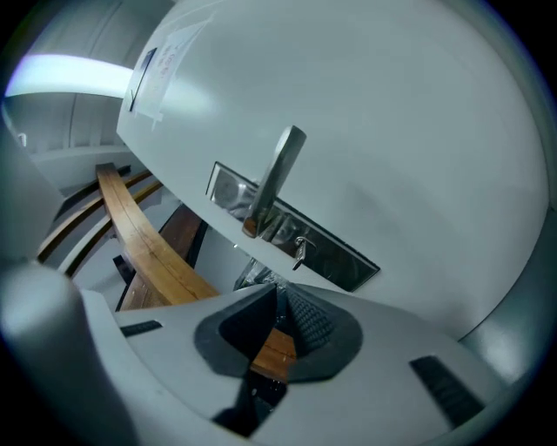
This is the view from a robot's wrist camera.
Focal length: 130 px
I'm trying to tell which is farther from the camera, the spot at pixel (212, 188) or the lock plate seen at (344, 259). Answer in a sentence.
Ranking the spot at pixel (212, 188) and the lock plate seen at (344, 259) by depth, the farther comes out as the spot at pixel (212, 188).

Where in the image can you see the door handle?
(277, 173)

